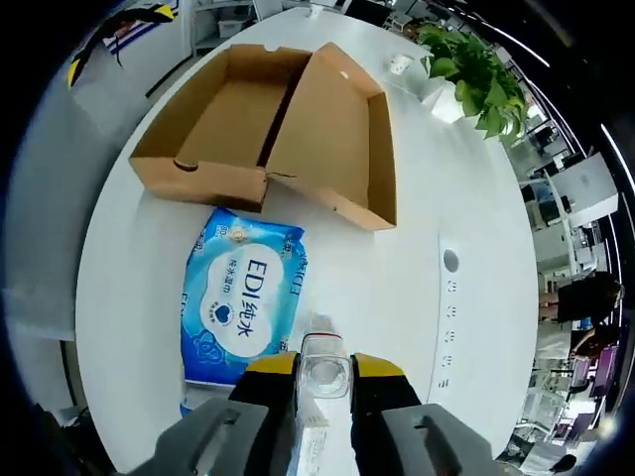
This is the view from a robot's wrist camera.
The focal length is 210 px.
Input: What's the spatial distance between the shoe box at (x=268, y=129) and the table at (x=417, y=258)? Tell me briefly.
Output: Approximately 29.9 cm.
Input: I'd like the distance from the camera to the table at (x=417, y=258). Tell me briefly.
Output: Close to 29.5 cm.
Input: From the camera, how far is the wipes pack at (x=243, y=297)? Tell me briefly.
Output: Looks like 18.3 cm.
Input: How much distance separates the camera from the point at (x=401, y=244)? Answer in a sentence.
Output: The camera is 29.1 cm from the point at (x=401, y=244).
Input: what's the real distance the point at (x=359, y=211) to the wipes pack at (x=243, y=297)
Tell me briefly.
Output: Best guess: 14.1 cm.
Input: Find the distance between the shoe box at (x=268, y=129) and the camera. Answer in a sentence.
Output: I'd say 26.8 cm.
